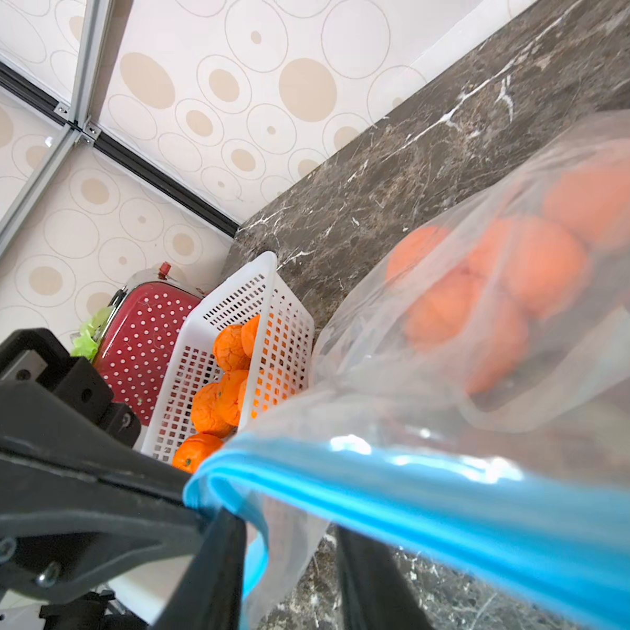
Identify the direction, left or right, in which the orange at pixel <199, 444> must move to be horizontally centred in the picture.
Right

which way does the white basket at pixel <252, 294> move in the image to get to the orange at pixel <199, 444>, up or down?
Down

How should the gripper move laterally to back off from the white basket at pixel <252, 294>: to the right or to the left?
Right

